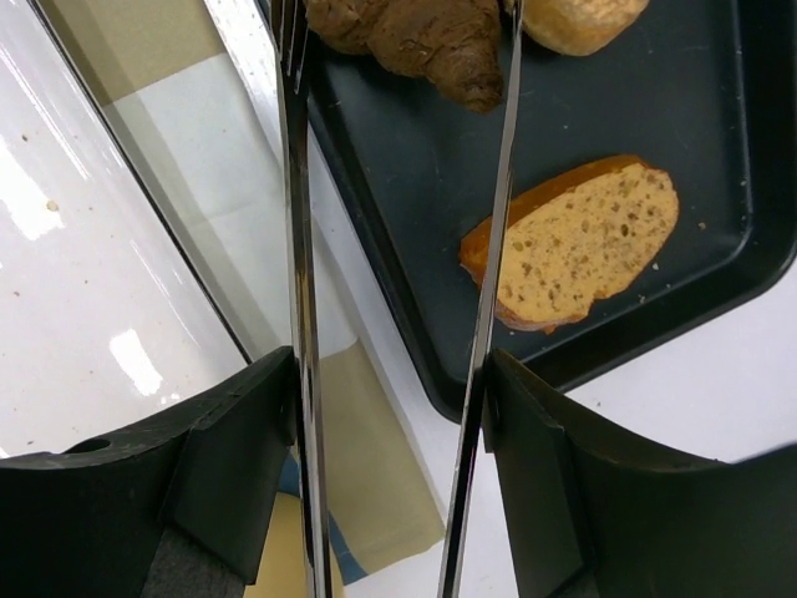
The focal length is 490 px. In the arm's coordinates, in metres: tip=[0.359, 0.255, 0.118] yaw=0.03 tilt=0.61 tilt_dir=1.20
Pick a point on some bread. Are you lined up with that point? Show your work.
Bread: pixel (588, 229)
Where the gripper would land if it went straight down: (345, 273)
Error right in the picture ≈ 0.119 m
Error up in the picture ≈ 0.020 m
Picture right, in the arm's axes = (cos(yaw), sin(yaw)) = (cos(0.03), sin(0.03)) = (1.000, 0.030)
Picture up, in the arm's axes = (-sin(yaw), cos(yaw)) = (-0.030, 1.000)
Move = error right · picture right + error up · picture up = 0.119 · (1.000, 0.030) + 0.020 · (-0.030, 1.000) = (0.118, 0.024) m
Target = tip + move = (0.359, 0.255) + (0.118, 0.024) = (0.477, 0.279) m
Length of the move = √(0.118² + 0.024²) = 0.120 m
Lined up (within 0.02 m)? 0.120 ≥ 0.02, so no
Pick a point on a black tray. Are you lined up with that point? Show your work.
Black tray: pixel (693, 94)
Where the gripper would land if it went straight down: (345, 273)
Error right in the picture ≈ 0.187 m
Error up in the picture ≈ 0.087 m
Picture right, in the arm's axes = (cos(yaw), sin(yaw)) = (cos(0.03), sin(0.03)) = (1.000, 0.030)
Picture up, in the arm's axes = (-sin(yaw), cos(yaw)) = (-0.030, 1.000)
Move = error right · picture right + error up · picture up = 0.187 · (1.000, 0.030) + 0.087 · (-0.030, 1.000) = (0.184, 0.093) m
Target = tip + move = (0.359, 0.255) + (0.184, 0.093) = (0.543, 0.348) m
Length of the move = √(0.184² + 0.093²) = 0.206 m
Lined up (within 0.02 m)? 0.206 ≥ 0.02, so no
